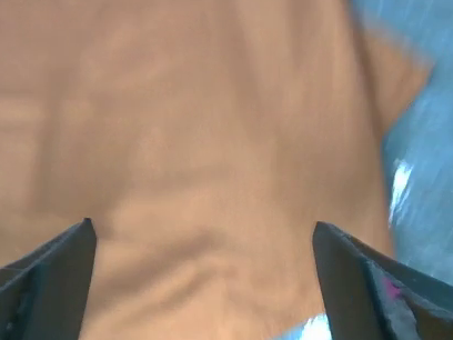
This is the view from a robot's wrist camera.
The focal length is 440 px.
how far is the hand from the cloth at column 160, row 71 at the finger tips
0.133 meters
